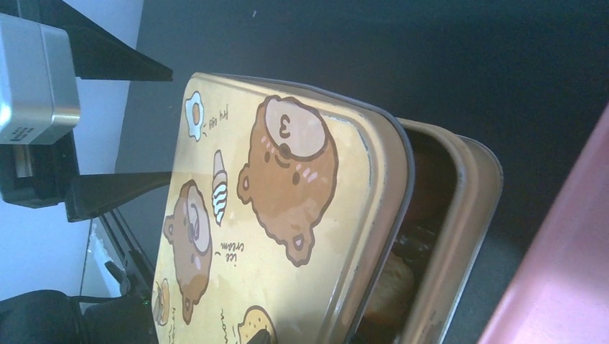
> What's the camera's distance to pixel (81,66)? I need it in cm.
about 20.9 centimeters
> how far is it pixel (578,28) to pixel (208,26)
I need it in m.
about 0.289 meters
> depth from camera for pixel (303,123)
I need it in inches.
about 4.1 inches
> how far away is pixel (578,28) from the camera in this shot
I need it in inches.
about 4.7 inches
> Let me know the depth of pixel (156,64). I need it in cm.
about 22.9 centimeters
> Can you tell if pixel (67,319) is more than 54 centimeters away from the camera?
no
